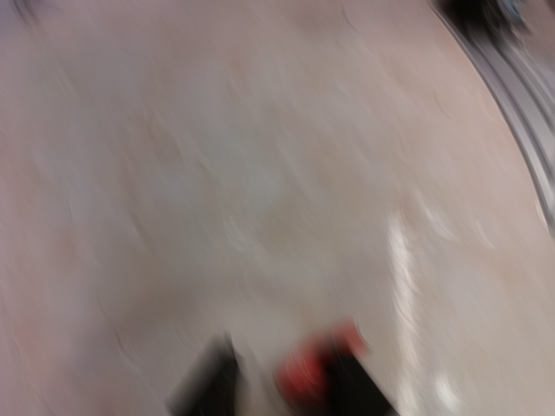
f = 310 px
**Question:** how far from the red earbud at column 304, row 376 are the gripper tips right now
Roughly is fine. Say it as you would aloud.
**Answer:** One centimetre

